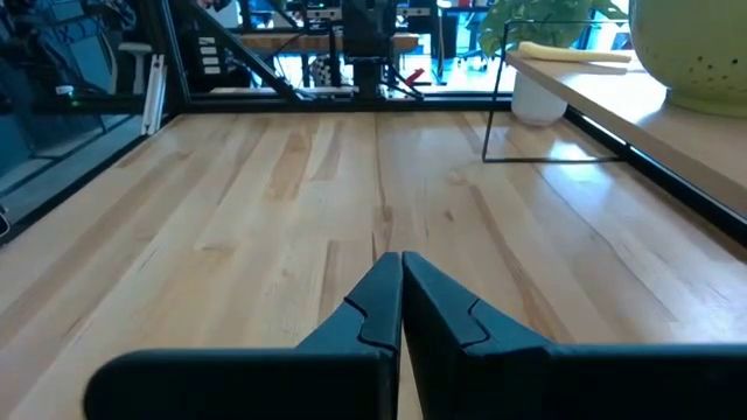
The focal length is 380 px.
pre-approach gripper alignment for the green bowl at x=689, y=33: Right by 17.3 cm / up by 7.4 cm
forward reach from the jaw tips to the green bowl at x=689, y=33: 14.3 cm
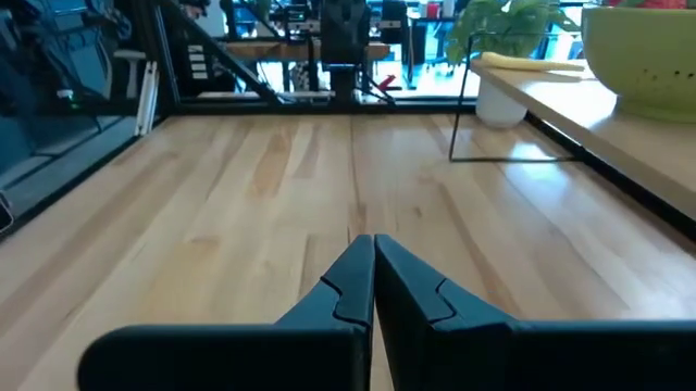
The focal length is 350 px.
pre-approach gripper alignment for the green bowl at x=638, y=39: Right by 17.3 cm / up by 7.0 cm
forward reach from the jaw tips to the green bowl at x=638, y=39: 14.4 cm
